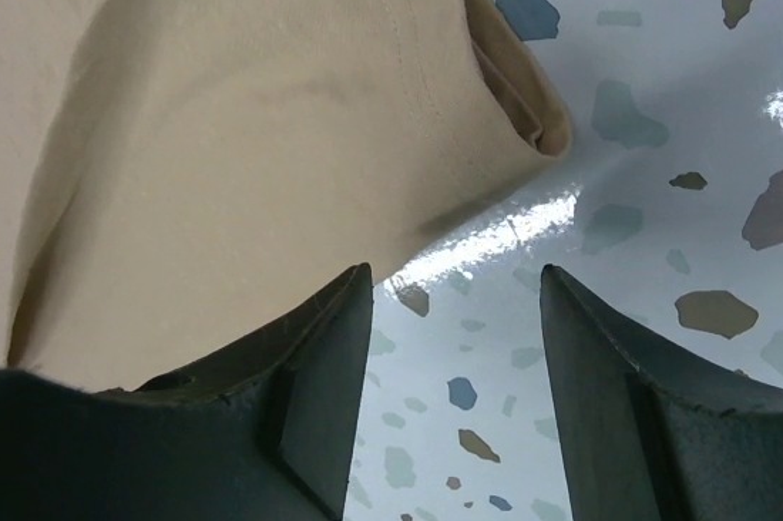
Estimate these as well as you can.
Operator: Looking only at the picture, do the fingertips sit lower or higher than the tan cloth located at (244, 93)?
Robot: lower
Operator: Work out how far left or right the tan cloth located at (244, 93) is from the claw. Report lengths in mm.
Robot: left 71 mm
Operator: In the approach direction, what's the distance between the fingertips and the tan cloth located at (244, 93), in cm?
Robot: roughly 6.9 cm
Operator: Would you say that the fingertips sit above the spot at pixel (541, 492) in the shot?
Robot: yes
